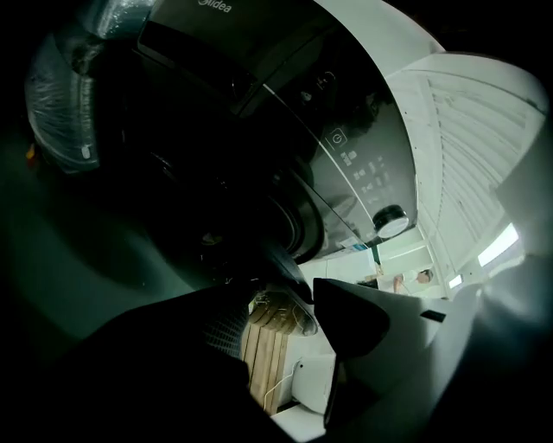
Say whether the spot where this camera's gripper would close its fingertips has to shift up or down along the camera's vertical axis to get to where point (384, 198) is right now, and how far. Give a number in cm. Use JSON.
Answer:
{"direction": "up", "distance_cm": 8.3}

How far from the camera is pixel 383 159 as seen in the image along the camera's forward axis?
119 mm

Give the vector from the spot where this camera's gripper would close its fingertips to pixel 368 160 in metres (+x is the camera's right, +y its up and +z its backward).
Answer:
(0.096, 0.120, -0.013)

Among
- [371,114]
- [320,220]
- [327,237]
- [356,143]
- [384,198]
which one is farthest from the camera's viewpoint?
[327,237]

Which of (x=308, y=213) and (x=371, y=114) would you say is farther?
(x=308, y=213)

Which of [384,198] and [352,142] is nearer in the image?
[352,142]

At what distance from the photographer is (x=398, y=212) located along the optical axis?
172mm

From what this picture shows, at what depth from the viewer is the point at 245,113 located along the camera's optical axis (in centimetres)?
10.6

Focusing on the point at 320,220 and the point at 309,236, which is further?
the point at 309,236

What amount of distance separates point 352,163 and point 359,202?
0.217ft

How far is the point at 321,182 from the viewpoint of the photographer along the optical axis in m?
0.16

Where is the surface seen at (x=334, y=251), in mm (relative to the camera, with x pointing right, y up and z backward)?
(139, -78, -295)

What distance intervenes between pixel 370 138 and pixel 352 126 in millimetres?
24

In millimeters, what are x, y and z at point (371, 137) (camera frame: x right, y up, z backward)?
(98, 84, -104)

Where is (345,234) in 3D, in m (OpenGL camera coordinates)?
(0.132, -0.029, -0.235)

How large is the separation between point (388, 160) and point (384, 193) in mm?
52

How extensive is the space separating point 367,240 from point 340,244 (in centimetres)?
6.1

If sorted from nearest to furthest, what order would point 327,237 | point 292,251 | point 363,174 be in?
point 363,174 < point 327,237 < point 292,251

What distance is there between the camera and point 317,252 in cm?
30.4

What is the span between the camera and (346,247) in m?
0.28

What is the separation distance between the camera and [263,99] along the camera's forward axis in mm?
94

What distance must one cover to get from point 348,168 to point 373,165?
3.2 cm

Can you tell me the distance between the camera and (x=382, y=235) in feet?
0.68

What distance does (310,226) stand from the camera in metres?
0.24

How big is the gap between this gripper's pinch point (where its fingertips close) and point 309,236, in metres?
0.17

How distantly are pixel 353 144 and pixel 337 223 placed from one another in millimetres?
134

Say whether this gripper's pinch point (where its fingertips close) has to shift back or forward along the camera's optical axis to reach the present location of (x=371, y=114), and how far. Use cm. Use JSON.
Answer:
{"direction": "back", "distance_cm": 2.3}
